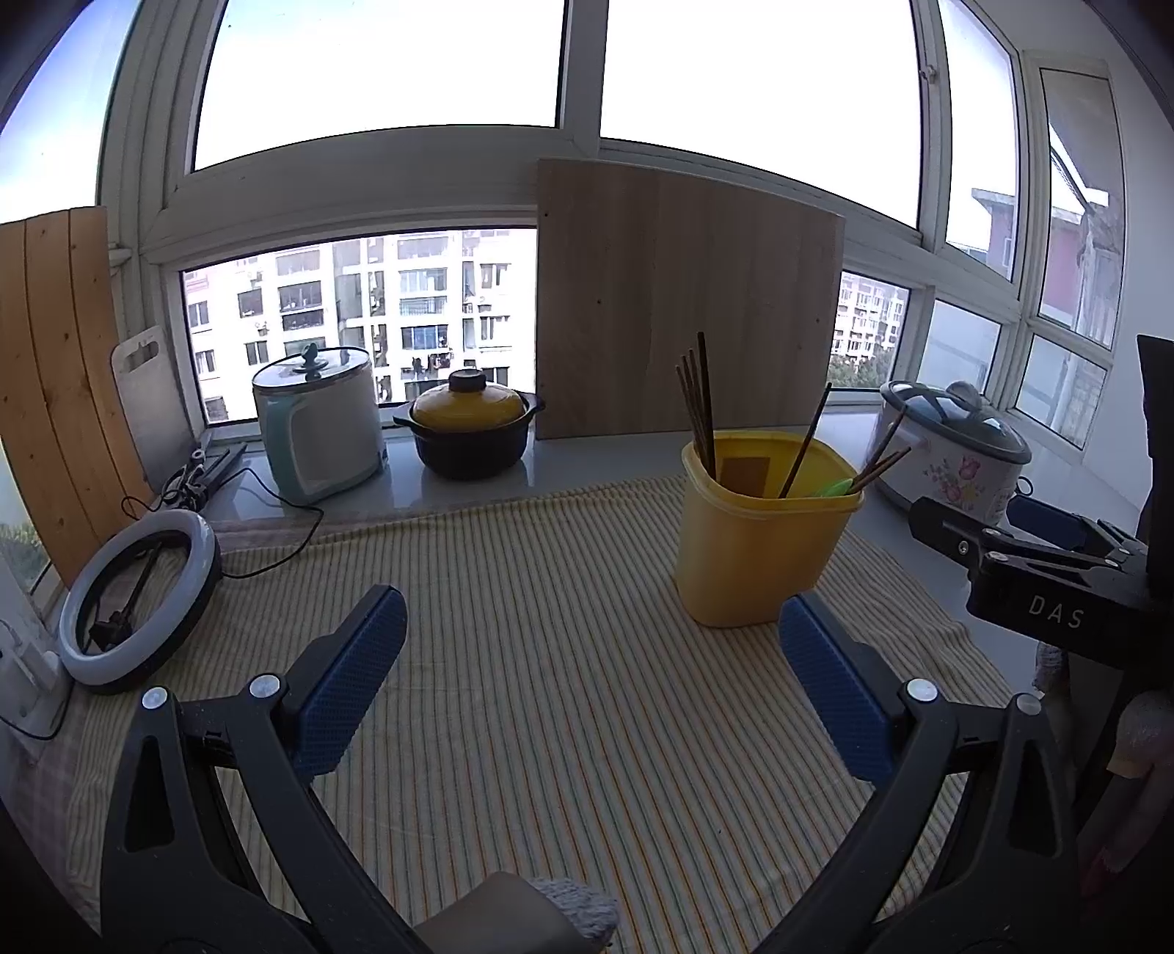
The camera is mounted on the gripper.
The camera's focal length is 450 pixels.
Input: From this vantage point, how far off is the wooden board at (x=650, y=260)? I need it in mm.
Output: The camera is 603 millimetres from the wooden board at (x=650, y=260).
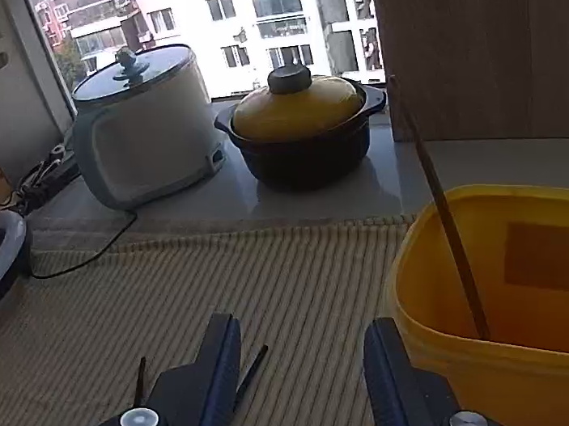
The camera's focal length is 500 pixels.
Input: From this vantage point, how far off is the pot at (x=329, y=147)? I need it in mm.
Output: The camera is 521 millimetres from the pot at (x=329, y=147).
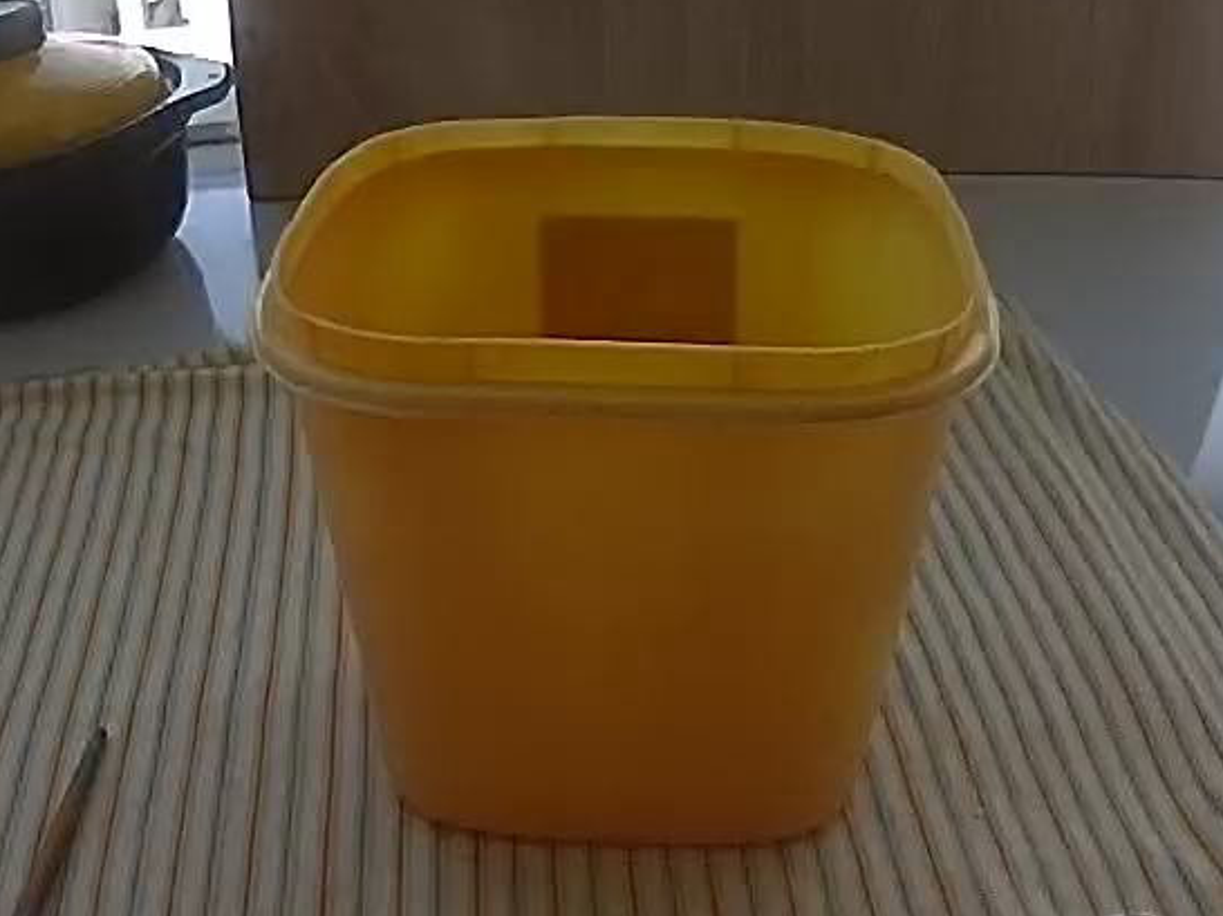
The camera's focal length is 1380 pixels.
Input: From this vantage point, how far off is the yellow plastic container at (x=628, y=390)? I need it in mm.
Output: The camera is 234 millimetres from the yellow plastic container at (x=628, y=390).
